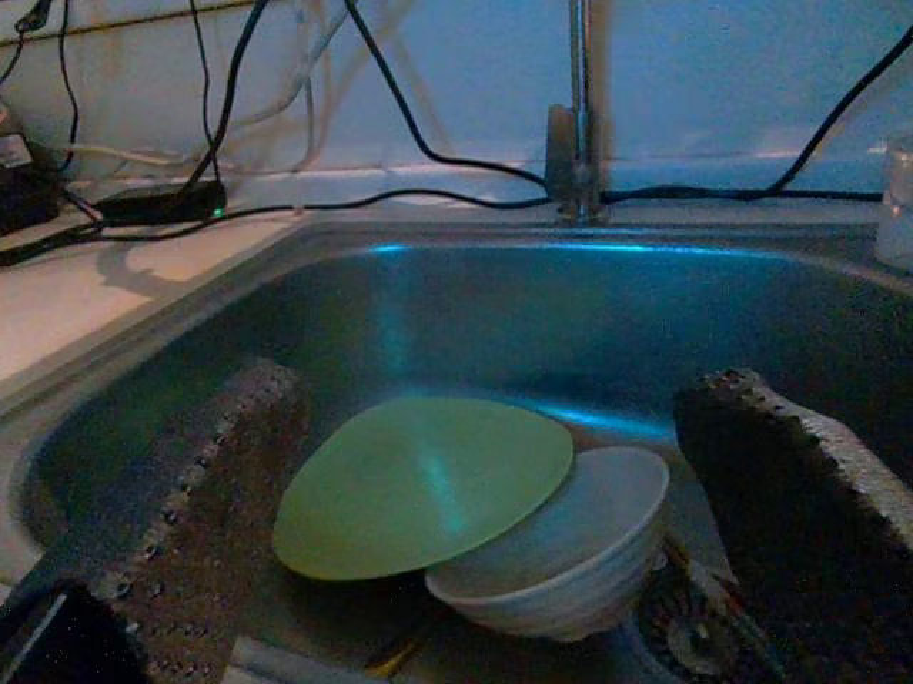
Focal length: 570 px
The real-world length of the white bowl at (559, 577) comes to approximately 12 cm.
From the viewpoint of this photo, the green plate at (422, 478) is 45 cm away.
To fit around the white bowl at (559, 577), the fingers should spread 8 cm.
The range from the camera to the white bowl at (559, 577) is 28 cm.
